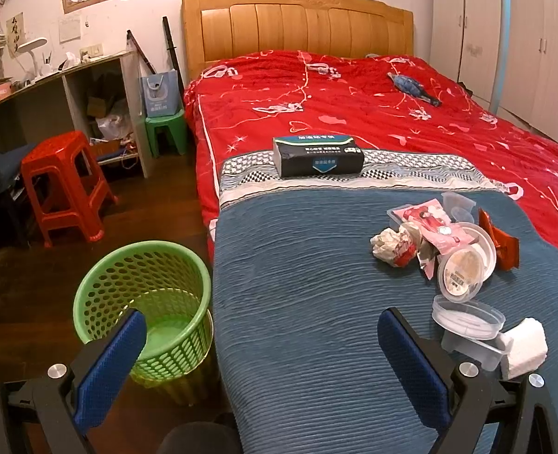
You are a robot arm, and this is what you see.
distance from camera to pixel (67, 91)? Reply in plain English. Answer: In camera coordinates, pixel (67, 91) has a depth of 1100 mm.
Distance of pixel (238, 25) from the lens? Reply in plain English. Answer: Along the camera's viewing axis, pixel (238, 25) is 1485 mm out.
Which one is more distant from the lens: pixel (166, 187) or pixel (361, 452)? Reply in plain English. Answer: Between pixel (166, 187) and pixel (361, 452), the object deeper in the scene is pixel (166, 187).
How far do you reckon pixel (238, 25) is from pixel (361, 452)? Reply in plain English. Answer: The straight-line distance between pixel (238, 25) and pixel (361, 452) is 1996 mm.
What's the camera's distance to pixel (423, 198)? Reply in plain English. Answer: As far as I can tell, pixel (423, 198) is 501 mm from the camera.
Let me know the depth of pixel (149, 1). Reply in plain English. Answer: The photo places pixel (149, 1) at a depth of 1282 mm.
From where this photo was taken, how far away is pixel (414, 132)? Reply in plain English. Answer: The z-distance from the camera to pixel (414, 132) is 794 mm.
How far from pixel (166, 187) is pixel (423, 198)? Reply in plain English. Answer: Going straight from pixel (423, 198) to pixel (166, 187) covers 1339 mm.
